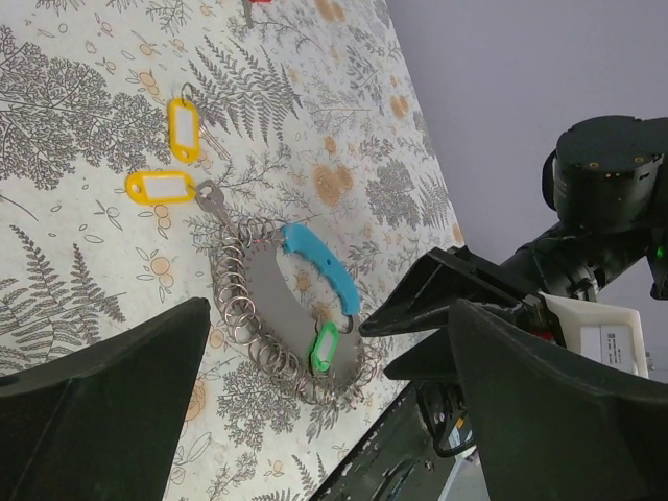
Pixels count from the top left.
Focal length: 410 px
**Question:** Which side edge of the image, right or left, would the silver key at <210, 197> reach first if pushed sideways along the shortest route out?
**Answer:** Left.

**Question:** When listing objects in order starting from the image's right edge, does the silver key at <210, 197> come after or before the gripper?
**Answer:** After.

